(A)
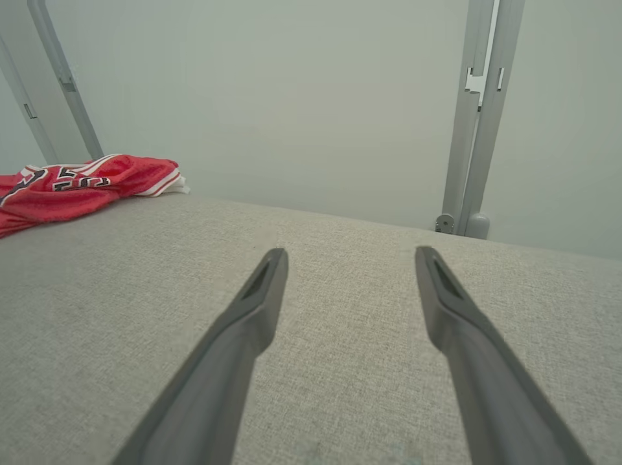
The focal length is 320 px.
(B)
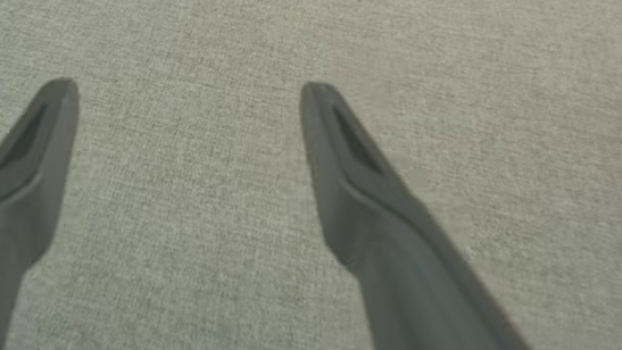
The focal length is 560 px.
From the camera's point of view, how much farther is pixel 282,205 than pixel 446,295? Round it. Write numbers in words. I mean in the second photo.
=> Twelve centimetres
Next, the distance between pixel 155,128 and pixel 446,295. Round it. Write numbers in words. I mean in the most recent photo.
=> Fourteen centimetres
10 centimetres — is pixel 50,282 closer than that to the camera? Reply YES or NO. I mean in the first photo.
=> NO
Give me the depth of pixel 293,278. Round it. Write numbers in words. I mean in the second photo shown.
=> Eighteen centimetres
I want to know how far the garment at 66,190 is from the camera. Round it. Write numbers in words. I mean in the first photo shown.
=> Forty-three centimetres
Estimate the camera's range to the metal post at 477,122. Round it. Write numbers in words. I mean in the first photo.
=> Fifty-three centimetres
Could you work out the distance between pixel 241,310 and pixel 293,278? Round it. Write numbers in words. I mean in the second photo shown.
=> Two centimetres
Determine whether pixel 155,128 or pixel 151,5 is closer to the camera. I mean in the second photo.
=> Pixel 155,128
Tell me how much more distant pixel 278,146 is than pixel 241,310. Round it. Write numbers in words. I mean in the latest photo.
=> Three centimetres
